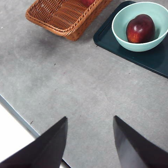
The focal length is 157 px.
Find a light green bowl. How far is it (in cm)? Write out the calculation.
Position in the image: (160, 17)
Opposite edges: (117, 41), (166, 9)
Apparent size = √((166 − 117)² + (41 − 9)²) = 59 px
Real size ≈ 11.9 cm
Distance = focal length × real size / apparent size = 157 × 11.9 / 59 = 31.7 cm
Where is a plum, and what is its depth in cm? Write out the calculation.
Position in the image: (140, 28)
Opposite edges: (126, 28), (154, 28)
Apparent size = 154 − 126 = 28 px
Real size ≈ 5.9 cm
Distance = focal length × real size / apparent size = 157 × 5.9 / 28 = 33.1 cm
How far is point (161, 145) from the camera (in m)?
0.277
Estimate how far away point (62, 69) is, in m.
0.409
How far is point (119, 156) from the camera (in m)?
0.105
